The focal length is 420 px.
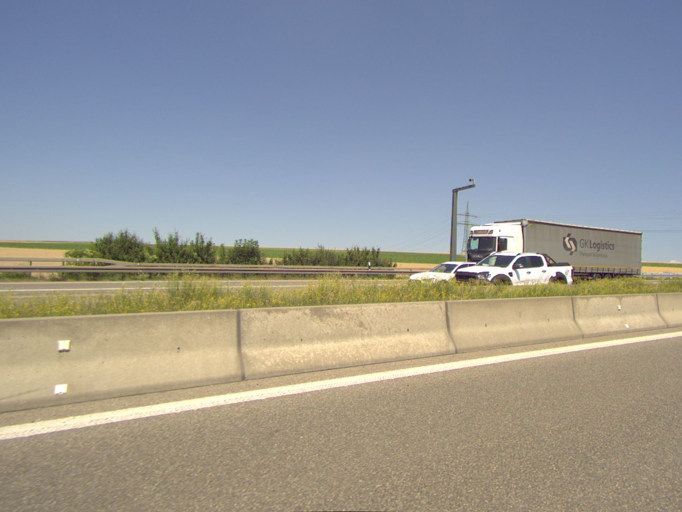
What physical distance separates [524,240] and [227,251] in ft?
64.3

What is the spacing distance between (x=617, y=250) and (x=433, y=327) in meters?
31.4

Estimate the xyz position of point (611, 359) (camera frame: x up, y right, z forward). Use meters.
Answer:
(-1.54, 4.23, 6.48)

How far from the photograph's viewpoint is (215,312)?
204 inches

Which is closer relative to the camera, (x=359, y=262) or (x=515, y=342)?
(x=515, y=342)

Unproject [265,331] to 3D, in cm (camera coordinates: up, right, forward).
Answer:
(-92, -96, 536)

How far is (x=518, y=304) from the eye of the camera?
789cm

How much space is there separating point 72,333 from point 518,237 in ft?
85.0

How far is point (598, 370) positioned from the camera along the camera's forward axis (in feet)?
18.9

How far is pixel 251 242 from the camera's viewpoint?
29.3 metres

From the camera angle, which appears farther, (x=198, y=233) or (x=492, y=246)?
(x=198, y=233)

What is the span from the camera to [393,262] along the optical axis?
3551cm

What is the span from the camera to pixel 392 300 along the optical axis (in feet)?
24.4

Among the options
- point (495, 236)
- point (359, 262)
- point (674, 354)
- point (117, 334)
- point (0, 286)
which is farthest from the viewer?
point (359, 262)

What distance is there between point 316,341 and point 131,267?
20.1 m

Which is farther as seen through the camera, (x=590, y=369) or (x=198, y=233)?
(x=198, y=233)

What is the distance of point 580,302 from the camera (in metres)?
8.88

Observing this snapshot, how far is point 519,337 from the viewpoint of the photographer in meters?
7.57

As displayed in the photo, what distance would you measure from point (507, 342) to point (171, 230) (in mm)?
24299

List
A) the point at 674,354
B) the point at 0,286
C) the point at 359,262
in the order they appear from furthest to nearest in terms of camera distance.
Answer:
the point at 359,262 > the point at 674,354 > the point at 0,286

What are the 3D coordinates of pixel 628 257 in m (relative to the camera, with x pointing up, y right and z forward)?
(-0.11, 22.27, 32.10)

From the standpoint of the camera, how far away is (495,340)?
726 centimetres

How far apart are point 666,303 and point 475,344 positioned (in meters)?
7.19
